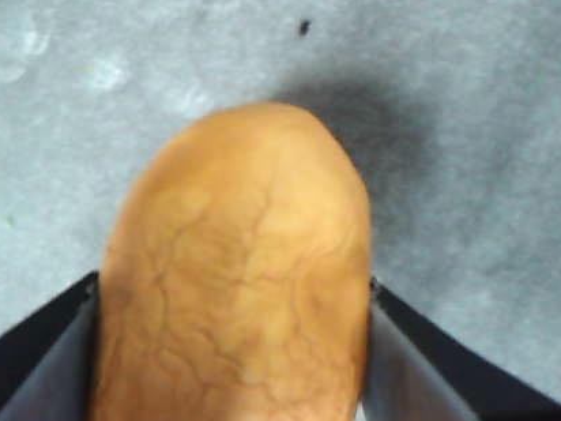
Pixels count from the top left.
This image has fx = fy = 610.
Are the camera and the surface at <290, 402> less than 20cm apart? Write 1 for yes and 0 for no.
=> 1
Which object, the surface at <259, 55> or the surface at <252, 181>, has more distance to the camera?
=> surface at <259, 55>
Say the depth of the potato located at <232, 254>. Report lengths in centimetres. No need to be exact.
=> 10
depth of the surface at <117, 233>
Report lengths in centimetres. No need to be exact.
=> 11
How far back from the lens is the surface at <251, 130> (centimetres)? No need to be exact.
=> 11
